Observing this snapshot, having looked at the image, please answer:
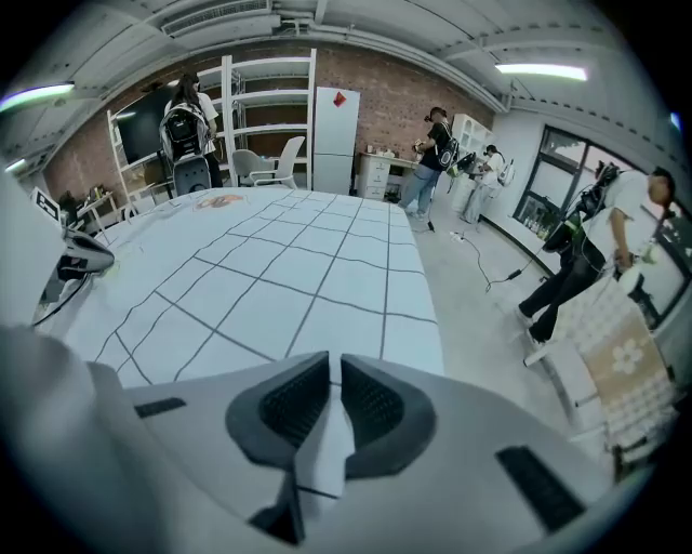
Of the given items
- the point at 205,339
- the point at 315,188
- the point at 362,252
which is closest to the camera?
the point at 205,339

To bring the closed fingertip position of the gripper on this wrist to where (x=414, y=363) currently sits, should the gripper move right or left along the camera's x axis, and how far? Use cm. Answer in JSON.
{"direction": "right", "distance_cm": 7.1}

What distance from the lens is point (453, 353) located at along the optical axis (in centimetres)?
77.2

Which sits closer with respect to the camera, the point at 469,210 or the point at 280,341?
the point at 280,341

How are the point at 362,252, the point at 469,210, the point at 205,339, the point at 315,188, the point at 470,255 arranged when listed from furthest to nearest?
the point at 469,210 > the point at 315,188 > the point at 470,255 > the point at 362,252 > the point at 205,339

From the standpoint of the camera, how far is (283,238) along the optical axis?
0.228m

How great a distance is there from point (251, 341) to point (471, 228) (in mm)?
3265

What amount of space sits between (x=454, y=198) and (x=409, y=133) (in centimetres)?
141.0

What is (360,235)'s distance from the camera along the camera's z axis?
25.5cm

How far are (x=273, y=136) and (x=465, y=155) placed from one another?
339.9 cm

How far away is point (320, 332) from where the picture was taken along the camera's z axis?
12.6 cm

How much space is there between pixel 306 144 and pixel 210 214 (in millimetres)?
2527

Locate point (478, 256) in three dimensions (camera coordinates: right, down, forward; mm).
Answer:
(1683, -236, 1569)

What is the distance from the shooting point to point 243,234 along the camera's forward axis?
0.753 ft

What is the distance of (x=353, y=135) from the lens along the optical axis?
165.5 centimetres

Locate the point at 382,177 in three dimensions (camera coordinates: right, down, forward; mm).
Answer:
(681, -1467, 2159)

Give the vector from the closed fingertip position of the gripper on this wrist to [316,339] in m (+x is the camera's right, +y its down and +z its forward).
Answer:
(-0.009, -0.004, 0.017)

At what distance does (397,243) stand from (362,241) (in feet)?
0.191

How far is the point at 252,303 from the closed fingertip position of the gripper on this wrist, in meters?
0.079

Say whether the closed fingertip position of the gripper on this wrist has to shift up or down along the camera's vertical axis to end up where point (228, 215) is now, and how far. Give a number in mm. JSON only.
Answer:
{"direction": "up", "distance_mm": 174}

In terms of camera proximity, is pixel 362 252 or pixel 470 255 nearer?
pixel 362 252

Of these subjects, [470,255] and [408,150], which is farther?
[408,150]

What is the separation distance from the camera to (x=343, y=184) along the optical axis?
6.857 feet

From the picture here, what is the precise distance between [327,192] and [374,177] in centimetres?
73.8

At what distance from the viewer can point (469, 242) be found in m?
1.807

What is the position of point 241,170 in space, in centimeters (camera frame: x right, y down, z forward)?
(-95.1, -107.4, 133.9)

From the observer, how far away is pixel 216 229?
23.7cm
